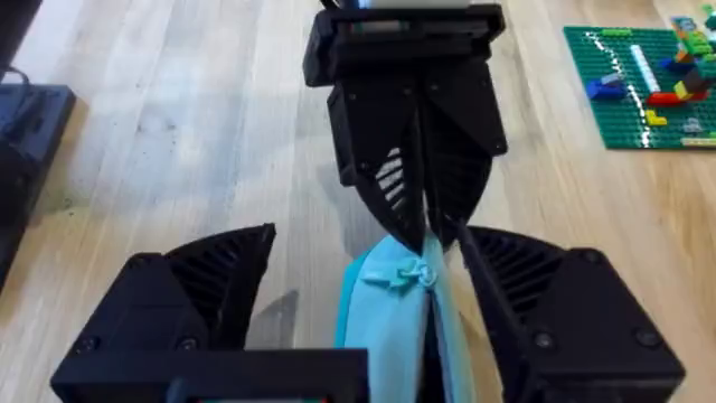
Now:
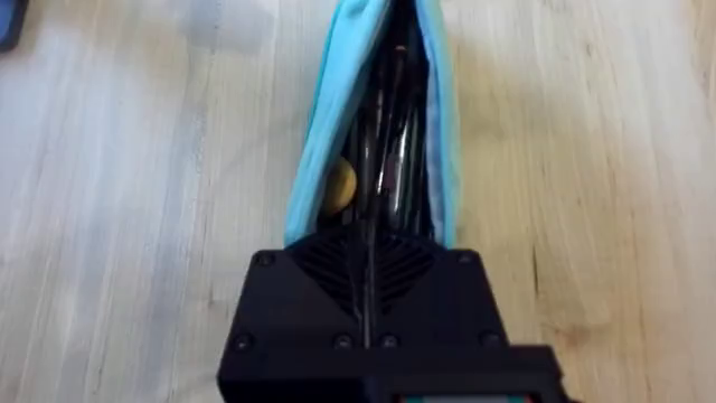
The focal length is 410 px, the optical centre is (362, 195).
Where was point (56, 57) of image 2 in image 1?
[36, 327]
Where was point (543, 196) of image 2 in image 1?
out of view
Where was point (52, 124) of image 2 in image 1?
out of view
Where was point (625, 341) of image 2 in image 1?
out of view
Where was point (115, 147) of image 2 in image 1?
out of view
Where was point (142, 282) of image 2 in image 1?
out of view
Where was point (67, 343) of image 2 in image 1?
out of view
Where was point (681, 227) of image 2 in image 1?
out of view
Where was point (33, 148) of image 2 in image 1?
out of view
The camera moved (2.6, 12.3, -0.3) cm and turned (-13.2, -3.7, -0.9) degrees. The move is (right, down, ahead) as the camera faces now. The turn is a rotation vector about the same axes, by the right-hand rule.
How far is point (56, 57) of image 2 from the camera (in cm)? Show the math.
Same point in image 1: (36, 327)
Lens distortion: small
With the camera's turn undone = (36, 327) rotated by (13.2, 3.7, 0.9) degrees = (88, 220)
Shift in y = 220 - 57 = 163 px
Pixels from centre = 220 - 195 = 25 px
Depth = (focal length * move down - pixels from centre * move ahead) / shift = (410 * 12.3 - 25 * (-0.3)) / 163 = (5043 - (-7.5)) / 163 = 5050.5 / 163 = 31.0 cm
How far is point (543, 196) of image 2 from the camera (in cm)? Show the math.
Same point in image 1: out of view, so can't triangulate
Depth by eye ≈ 28.2 cm
